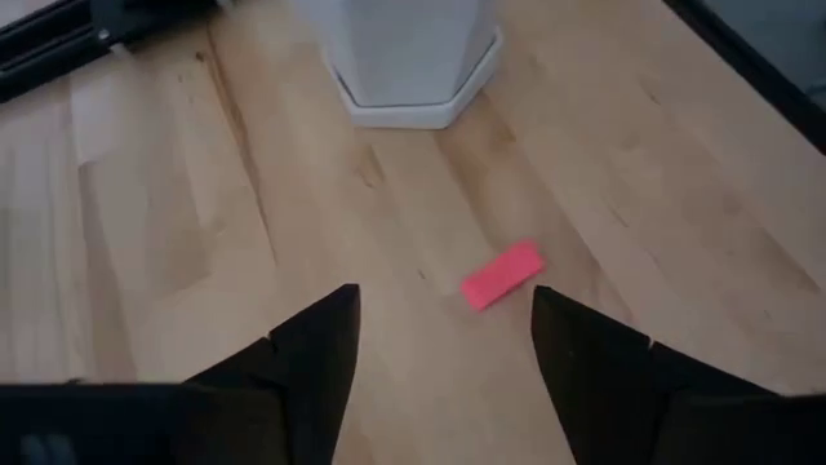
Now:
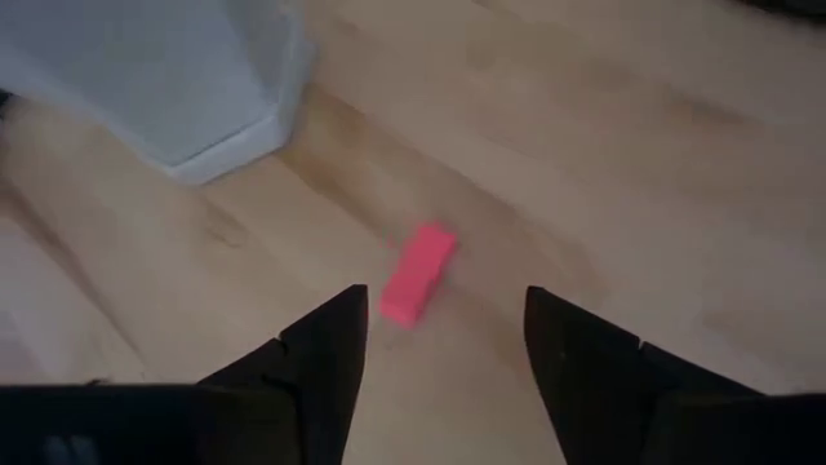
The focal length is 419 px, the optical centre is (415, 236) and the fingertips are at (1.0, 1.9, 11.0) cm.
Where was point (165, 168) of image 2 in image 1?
[350, 105]
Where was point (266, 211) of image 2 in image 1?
[408, 173]
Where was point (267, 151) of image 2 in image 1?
[430, 128]
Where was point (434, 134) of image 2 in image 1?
[564, 181]
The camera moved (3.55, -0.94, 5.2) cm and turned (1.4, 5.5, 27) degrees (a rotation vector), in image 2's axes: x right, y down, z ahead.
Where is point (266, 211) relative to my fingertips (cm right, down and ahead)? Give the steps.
Match in image 1: (408, 173)
Lens distortion: small
With the camera's turn undone = (408, 173) rotated by (-1.4, -5.5, -27) degrees = (343, 202)
Parallax in x = 343 - 266 = 77 px
Pixels from centre = 343 - 415 = -72 px
Depth = (focal length * move right - pixels from centre * move ahead) / parallax = (419 * 3.55 - (-72) * 5.2) / 77 = (1487.45 - (-374.4)) / 77 = 1861.85 / 77 = 24.2 cm
Right of the camera = (x - centre x) * depth / focal length = (266 - 415) * 24.2 / 419 = -8.6 cm
Down from the camera = (y - centre y) * depth / focal length = (211 - 236) * 24.2 / 419 = -1.4 cm
Offset = (right, down, depth) - fingertips = (-8.6, -1.4, 24.2) - (1.0, 1.9, 11.0) = (-9.6, -3.3, 13.2) cm
Between the fingers? no
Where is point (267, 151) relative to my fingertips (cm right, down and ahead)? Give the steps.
Match in image 1: (430, 128)
Lens distortion: small
With the camera's turn undone = (430, 128) rotated by (-1.4, -5.5, -27) degrees = (343, 152)
Parallax in x = 343 - 267 = 76 px
Pixels from centre = 343 - 415 = -72 px
Depth = (focal length * move right - pixels from centre * move ahead) / parallax = (419 * 3.55 - (-72) * 5.2) / 76 = (1487.45 - (-374.4)) / 76 = 1861.85 / 76 = 24.5 cm
Right of the camera = (x - centre x) * depth / focal length = (267 - 415) * 24.5 / 419 = -8.7 cm
Down from the camera = (y - centre y) * depth / focal length = (151 - 236) * 24.5 / 419 = -5.0 cm
Offset = (right, down, depth) - fingertips = (-8.7, -5.0, 24.5) - (1.0, 1.9, 11.0) = (-9.7, -6.9, 13.5) cm
Between the fingers? no
